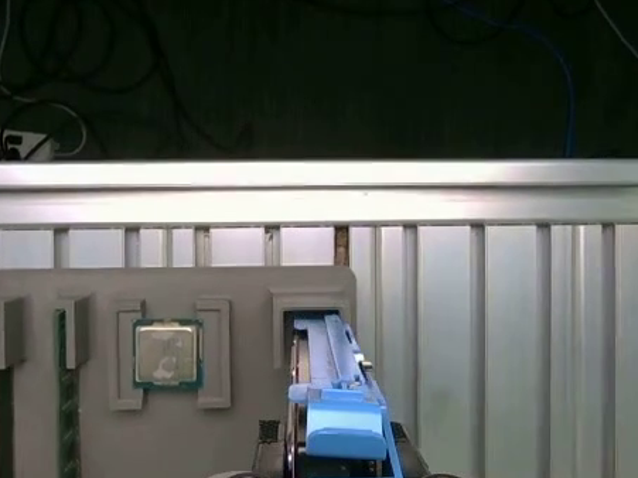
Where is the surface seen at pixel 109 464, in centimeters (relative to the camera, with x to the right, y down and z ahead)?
(-11.8, 12.6, 31.1)

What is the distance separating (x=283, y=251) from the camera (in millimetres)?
322

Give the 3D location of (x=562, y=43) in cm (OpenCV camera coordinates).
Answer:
(50.9, -41.0, 116.9)

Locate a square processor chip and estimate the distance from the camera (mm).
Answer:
(166, 354), 299 mm

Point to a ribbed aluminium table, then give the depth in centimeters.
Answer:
(559,335), 33.6 centimeters

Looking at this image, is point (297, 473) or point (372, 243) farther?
point (372, 243)

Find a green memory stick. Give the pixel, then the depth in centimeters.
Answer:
(68, 413), 29.5 centimeters

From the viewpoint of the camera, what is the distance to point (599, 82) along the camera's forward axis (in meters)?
1.178

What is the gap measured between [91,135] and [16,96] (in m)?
0.174

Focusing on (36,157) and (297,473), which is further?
(36,157)

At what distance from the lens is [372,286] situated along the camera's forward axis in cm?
32.7

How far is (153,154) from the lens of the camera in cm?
112.6

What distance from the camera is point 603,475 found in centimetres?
34.1

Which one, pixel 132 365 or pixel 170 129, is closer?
pixel 132 365

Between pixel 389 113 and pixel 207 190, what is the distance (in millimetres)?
886

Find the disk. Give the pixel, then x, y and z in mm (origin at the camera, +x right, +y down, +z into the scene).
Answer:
(331, 371), at (4, 41, 175)

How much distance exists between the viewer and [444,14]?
115.0 cm

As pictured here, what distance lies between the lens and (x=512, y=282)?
33.3 centimetres

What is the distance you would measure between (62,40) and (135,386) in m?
1.038

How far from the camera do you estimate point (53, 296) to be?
30.4 cm

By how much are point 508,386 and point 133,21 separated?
3.489 feet

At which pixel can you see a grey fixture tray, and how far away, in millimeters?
(235, 293), 312 millimeters
